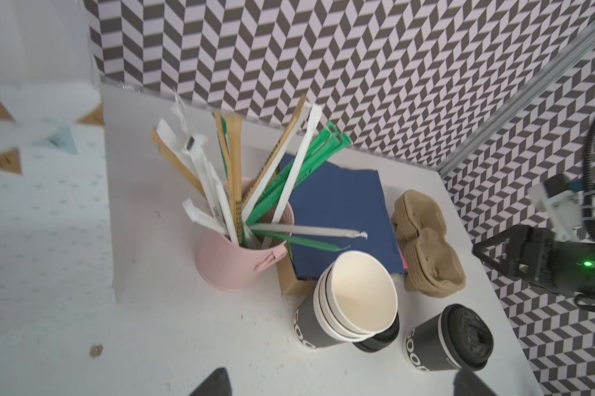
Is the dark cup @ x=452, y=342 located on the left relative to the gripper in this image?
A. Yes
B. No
B. No
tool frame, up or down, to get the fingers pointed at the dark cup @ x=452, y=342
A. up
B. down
B. down
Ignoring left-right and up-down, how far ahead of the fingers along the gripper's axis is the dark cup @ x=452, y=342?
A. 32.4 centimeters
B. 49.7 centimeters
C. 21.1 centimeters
C. 21.1 centimeters
